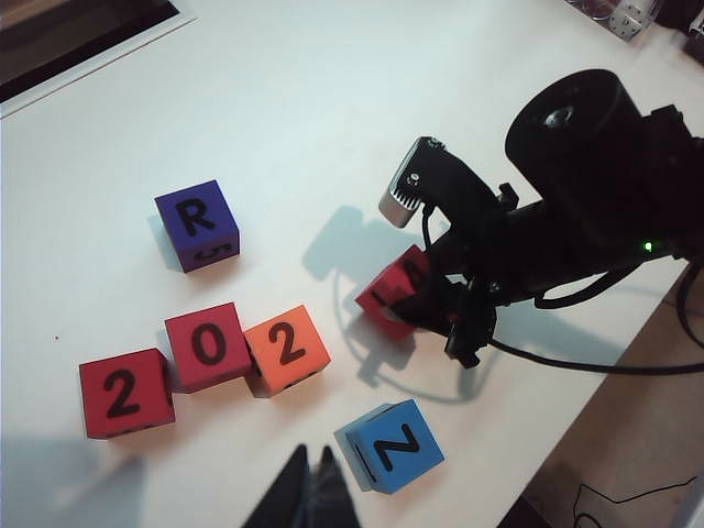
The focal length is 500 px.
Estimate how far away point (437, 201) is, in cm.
32.5
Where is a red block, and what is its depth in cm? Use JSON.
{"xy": [125, 387], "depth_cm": 34.6}
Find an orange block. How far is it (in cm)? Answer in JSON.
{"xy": [287, 349], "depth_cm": 37.8}
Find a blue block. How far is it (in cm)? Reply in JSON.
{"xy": [196, 217], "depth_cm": 39.9}
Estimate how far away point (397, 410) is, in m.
0.381
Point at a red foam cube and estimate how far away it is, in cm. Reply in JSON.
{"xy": [399, 279], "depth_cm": 39.0}
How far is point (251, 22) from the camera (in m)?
0.538
